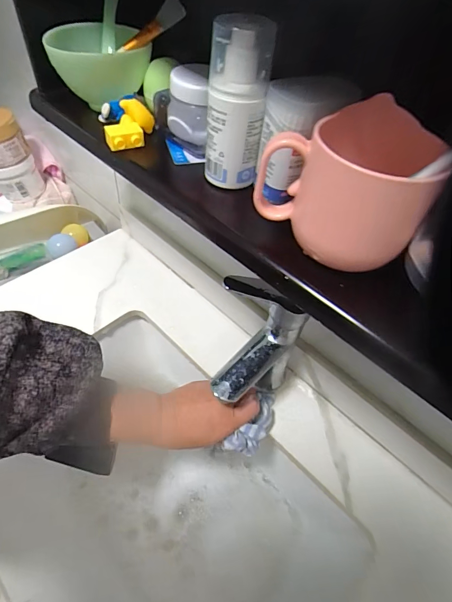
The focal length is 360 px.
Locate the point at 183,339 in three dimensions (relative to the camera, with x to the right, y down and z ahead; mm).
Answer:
(-65, 59, 544)

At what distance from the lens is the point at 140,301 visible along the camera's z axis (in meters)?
0.577

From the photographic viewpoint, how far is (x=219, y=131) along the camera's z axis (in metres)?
0.272

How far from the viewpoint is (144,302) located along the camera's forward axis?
0.576 meters

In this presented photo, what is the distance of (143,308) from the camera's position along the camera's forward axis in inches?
22.36

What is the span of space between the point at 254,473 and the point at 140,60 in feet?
1.772

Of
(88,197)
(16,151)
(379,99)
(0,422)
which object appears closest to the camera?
(379,99)

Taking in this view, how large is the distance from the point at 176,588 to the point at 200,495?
10.6cm

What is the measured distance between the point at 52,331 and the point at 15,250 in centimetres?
32.4

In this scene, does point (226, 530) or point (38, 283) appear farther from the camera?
point (38, 283)

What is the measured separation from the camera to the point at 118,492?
49.8 centimetres

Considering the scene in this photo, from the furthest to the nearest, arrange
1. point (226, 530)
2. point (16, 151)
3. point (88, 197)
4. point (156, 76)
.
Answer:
point (88, 197) > point (16, 151) > point (226, 530) > point (156, 76)

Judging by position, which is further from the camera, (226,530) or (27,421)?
(226,530)

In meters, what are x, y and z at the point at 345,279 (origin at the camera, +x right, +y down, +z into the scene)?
(0.083, -0.016, 0.251)

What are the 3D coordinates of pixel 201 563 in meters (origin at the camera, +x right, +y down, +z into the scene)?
(-0.032, 0.332, 0.455)

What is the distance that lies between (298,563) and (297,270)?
1.281 ft

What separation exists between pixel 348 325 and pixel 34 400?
273mm

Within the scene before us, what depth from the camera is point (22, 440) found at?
30.9cm

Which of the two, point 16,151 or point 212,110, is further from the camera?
point 16,151

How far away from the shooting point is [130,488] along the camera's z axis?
503mm

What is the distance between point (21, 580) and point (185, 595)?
0.192 m

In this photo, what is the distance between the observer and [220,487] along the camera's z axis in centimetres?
51.4

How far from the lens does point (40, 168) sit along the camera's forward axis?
778mm
